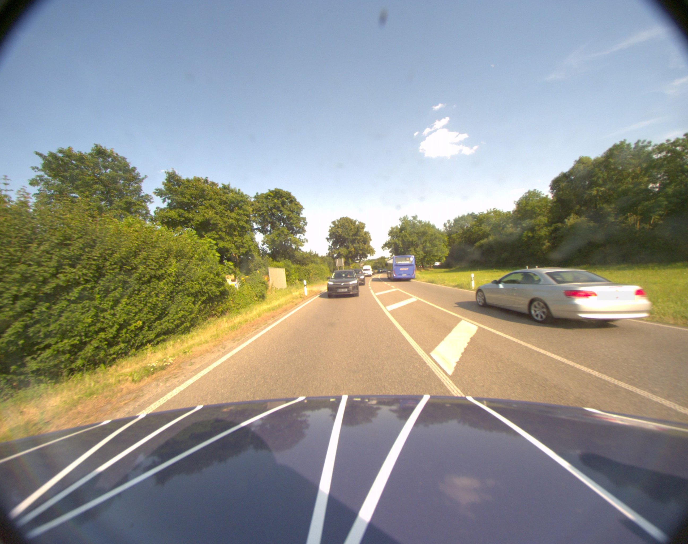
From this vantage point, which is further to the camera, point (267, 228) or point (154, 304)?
point (267, 228)

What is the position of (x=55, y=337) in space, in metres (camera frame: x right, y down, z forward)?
(-4.63, 1.00, 3.86)

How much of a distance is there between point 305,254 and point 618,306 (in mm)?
39009

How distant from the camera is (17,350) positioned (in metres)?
3.52

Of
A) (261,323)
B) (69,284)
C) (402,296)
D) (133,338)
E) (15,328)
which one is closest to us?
(15,328)

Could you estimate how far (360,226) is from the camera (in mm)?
54513

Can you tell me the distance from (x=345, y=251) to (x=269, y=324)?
47.7 metres

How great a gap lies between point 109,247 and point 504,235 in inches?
2779

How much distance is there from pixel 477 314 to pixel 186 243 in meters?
10.5

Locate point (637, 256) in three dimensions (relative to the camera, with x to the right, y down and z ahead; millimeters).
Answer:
(39056, -2445, 32257)

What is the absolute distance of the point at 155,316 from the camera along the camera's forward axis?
5.78 m

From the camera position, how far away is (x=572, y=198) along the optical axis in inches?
1698

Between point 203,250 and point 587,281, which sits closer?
point 587,281

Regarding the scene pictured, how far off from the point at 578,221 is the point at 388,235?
123ft

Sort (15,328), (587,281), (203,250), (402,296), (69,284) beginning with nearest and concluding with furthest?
1. (15,328)
2. (69,284)
3. (587,281)
4. (203,250)
5. (402,296)

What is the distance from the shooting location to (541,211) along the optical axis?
148 ft

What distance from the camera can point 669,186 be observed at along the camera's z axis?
28.6 m

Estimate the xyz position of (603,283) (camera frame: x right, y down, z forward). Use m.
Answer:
(5.05, 0.17, 4.73)

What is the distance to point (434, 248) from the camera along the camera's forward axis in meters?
62.9

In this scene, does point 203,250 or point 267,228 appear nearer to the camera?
point 203,250

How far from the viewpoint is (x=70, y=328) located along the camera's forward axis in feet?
13.2

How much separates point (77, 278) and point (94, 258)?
482mm

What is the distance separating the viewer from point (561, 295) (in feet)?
17.7
